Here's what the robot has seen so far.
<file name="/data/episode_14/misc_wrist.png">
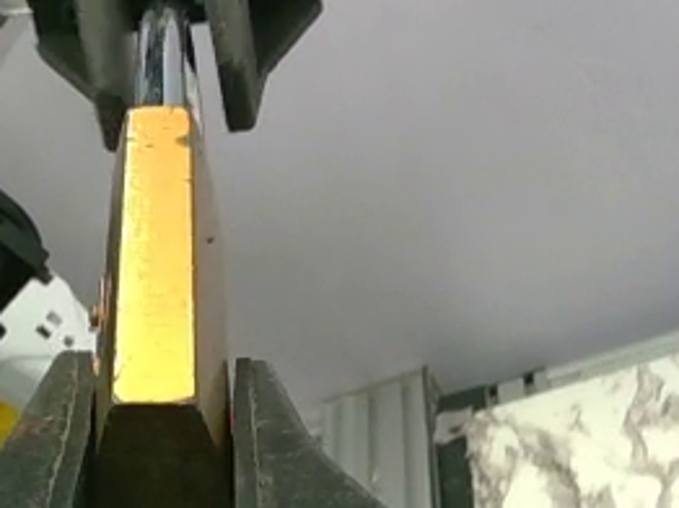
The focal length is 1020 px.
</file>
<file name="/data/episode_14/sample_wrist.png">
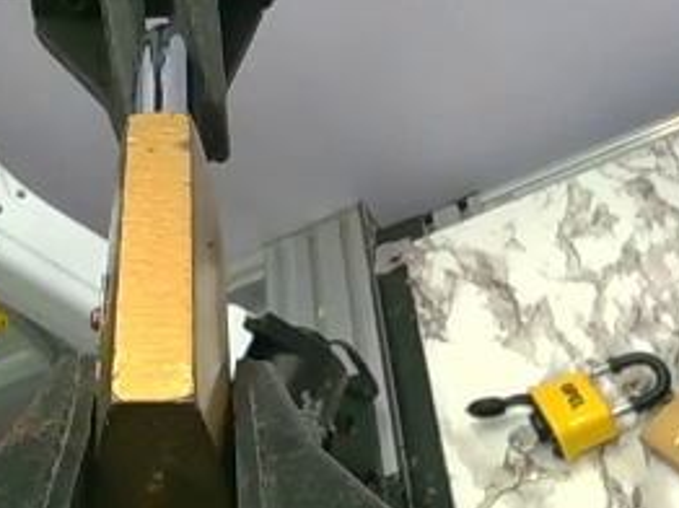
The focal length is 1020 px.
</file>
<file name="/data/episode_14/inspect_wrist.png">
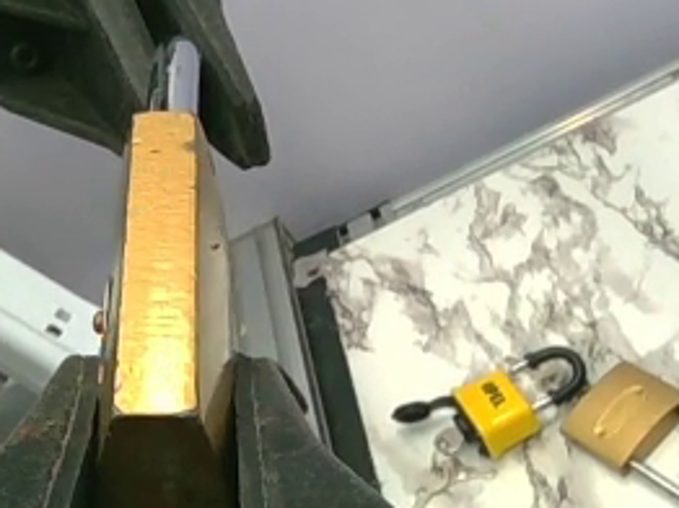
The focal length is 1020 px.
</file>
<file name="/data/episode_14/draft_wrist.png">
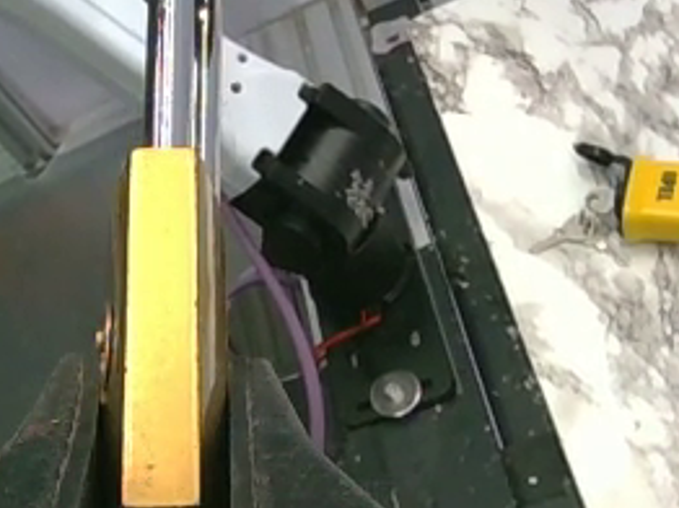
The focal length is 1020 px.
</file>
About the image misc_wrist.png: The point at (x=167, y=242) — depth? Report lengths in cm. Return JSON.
{"result_cm": 11.3}
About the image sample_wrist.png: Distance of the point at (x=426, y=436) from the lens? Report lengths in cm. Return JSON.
{"result_cm": 67.2}
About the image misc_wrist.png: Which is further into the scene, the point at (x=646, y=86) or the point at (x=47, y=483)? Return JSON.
{"result": "point at (x=646, y=86)"}
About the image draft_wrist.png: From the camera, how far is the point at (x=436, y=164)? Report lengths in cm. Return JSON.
{"result_cm": 70.5}
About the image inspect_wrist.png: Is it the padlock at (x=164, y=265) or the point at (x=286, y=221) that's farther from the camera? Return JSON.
{"result": "point at (x=286, y=221)"}
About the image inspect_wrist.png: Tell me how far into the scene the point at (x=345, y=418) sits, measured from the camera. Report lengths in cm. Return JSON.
{"result_cm": 68.9}
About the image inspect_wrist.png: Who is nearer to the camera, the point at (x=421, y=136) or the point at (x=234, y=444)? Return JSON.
{"result": "point at (x=234, y=444)"}
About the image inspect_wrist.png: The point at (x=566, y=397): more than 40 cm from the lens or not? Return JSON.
{"result": true}
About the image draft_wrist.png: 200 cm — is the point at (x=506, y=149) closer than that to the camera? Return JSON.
{"result": true}
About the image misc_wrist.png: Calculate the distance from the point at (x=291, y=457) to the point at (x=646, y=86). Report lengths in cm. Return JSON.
{"result_cm": 67.2}
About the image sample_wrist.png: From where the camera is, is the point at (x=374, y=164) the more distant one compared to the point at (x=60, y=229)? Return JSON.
{"result": true}
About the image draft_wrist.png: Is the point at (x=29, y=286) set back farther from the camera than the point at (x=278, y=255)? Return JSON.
{"result": true}
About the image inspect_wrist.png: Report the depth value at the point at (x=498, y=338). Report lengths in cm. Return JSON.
{"result_cm": 67.7}
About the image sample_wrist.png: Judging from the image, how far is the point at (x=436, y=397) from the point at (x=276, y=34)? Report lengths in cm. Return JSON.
{"result_cm": 29.1}
